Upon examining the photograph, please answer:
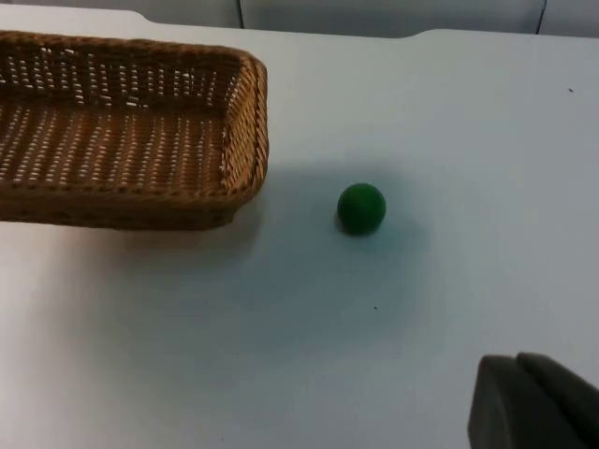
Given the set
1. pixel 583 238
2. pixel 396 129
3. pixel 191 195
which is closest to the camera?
pixel 191 195

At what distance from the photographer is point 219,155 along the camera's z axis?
0.517 metres

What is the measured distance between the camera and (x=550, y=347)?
43.1 centimetres

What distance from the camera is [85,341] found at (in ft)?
1.524

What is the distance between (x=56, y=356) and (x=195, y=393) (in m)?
0.121

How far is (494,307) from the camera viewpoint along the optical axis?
45.7 centimetres

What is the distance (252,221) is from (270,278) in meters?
0.072

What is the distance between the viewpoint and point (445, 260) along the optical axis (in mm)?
492

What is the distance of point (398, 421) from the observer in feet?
1.317

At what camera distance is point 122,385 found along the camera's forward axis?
17.16 inches

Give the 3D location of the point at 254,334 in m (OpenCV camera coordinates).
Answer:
(-0.036, 0.075, 0.457)

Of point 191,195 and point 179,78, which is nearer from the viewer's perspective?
point 191,195

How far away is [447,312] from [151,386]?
238mm

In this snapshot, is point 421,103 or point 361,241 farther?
point 421,103

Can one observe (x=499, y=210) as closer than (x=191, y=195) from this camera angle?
No

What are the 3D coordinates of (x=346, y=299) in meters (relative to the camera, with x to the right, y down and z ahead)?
(0.040, 0.049, 0.472)

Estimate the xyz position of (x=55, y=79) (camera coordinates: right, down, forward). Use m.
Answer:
(-0.215, -0.143, 0.510)

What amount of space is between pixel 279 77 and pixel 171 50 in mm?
216

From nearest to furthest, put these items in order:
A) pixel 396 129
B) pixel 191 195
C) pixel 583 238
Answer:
1. pixel 191 195
2. pixel 583 238
3. pixel 396 129

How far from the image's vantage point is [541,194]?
1.753ft

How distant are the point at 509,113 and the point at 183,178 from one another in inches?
14.02

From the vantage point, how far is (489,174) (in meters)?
0.557

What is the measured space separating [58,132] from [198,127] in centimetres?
12.3
